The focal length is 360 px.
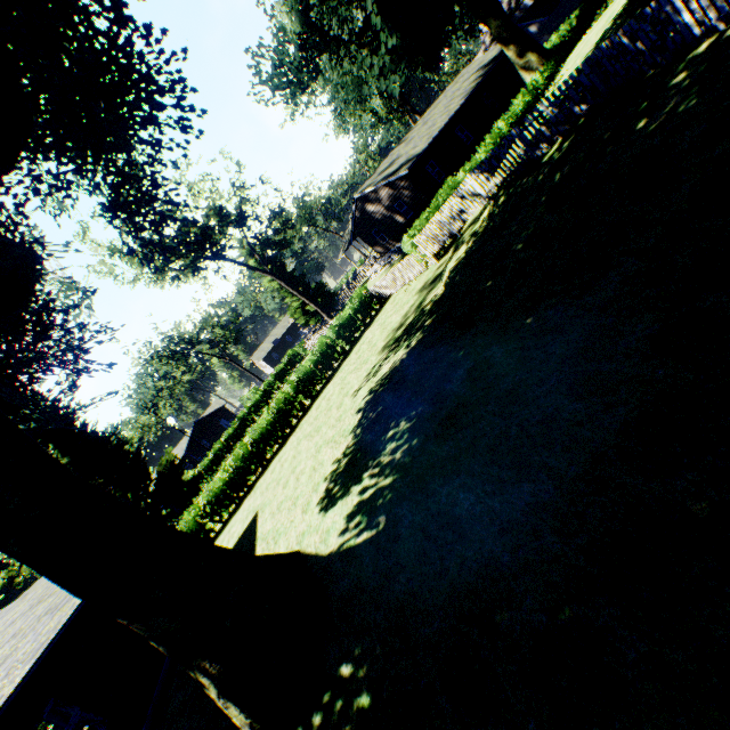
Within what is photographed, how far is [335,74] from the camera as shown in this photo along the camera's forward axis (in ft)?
90.5

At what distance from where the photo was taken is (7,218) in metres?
12.7

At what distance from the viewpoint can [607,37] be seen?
12672mm

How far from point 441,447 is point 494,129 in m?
21.1

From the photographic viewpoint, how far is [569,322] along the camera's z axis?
6672 mm

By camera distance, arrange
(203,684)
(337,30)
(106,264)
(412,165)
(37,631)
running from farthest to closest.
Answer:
1. (106,264)
2. (412,165)
3. (337,30)
4. (37,631)
5. (203,684)

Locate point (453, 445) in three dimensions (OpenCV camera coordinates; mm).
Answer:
(1726, 1570, 7125)

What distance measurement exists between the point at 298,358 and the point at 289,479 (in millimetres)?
34200

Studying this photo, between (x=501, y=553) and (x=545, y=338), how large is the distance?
13.4 feet

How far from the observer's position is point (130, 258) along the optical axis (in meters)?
30.1

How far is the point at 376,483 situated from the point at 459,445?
2614mm

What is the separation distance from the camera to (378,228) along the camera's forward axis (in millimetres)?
34500

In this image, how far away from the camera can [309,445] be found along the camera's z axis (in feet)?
53.2

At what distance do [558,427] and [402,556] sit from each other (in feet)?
10.9

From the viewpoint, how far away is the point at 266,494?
16.8 metres

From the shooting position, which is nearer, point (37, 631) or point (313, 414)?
point (37, 631)

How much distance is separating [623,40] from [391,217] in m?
24.7

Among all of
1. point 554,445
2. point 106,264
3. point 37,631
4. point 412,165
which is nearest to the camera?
point 554,445

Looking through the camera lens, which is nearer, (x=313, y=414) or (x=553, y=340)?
(x=553, y=340)

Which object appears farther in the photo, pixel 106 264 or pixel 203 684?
pixel 106 264

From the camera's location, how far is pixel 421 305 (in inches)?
646

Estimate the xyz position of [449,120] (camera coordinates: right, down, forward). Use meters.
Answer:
(6.70, -19.29, 28.78)

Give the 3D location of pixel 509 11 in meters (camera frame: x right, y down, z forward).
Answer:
(18.80, -46.00, 47.56)
